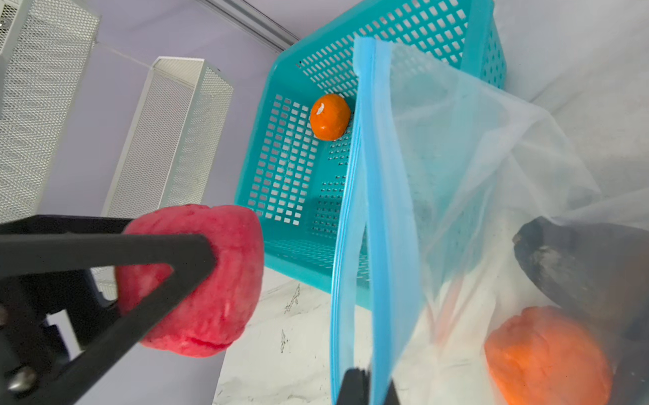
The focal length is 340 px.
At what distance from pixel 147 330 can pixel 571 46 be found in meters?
0.338

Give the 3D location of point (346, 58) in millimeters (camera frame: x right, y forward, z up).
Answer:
(30, 406, 166)

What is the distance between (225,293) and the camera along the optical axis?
155 mm

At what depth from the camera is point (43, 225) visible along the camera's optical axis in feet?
0.571

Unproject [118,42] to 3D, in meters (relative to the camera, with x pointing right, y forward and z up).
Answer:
(-0.314, 0.556, 0.234)

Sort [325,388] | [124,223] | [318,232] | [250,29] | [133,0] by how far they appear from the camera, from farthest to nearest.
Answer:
[250,29] → [133,0] → [318,232] → [325,388] → [124,223]

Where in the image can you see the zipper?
(373, 163)

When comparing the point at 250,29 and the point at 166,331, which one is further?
the point at 250,29

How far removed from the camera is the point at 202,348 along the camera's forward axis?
15.6 centimetres

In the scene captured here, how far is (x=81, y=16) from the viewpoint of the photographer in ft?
1.361

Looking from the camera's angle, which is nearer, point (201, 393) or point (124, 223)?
point (124, 223)

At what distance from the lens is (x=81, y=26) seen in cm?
41.8

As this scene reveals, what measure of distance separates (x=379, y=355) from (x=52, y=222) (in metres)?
0.174

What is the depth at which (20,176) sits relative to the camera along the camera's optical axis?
1.317ft

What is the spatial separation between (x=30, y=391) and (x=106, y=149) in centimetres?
50.2

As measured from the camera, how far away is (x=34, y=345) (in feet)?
0.408

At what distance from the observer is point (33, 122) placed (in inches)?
15.78

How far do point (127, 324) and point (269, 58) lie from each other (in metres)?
0.637
